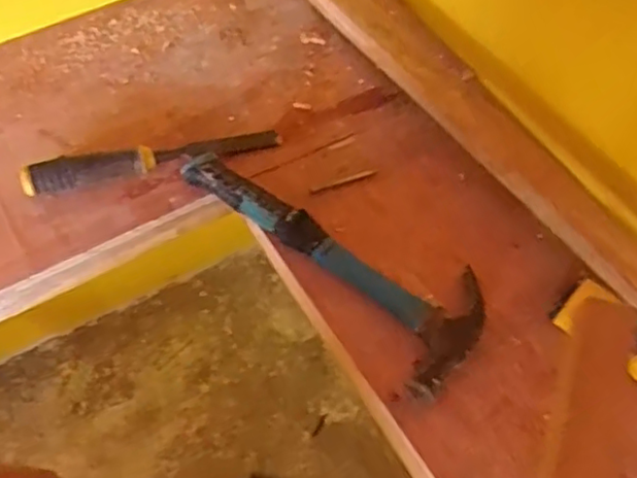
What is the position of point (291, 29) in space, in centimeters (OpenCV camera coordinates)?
(-3.2, -24.6, 78.6)

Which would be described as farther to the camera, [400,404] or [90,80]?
[90,80]

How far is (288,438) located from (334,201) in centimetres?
72.8

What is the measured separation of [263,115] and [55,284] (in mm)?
274

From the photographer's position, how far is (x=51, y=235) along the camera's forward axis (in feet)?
2.100

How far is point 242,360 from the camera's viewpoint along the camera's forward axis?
1.342 m

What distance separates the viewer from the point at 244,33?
0.784 metres

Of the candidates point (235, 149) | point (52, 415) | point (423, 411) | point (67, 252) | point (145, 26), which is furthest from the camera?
point (52, 415)

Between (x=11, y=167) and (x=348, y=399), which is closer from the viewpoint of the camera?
(x=11, y=167)

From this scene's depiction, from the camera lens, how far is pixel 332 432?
1.271m

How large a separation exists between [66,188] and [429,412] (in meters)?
0.402

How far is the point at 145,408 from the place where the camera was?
1298 millimetres

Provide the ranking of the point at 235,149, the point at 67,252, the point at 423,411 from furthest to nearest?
the point at 235,149 > the point at 67,252 > the point at 423,411

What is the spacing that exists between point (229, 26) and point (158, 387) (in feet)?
2.568

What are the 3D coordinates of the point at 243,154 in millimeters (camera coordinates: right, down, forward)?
(-77, -88, 690)

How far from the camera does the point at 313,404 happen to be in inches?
50.65

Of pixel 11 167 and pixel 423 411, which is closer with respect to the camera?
pixel 423 411

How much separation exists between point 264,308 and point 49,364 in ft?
1.416

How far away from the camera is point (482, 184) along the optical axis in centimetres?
68.2

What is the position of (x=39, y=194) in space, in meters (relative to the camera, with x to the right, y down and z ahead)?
(-0.270, -0.043, 0.649)

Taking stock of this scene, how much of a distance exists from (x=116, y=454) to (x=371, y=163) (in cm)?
85.4

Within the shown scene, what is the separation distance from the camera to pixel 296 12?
0.805m

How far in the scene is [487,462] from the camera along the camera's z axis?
0.550m
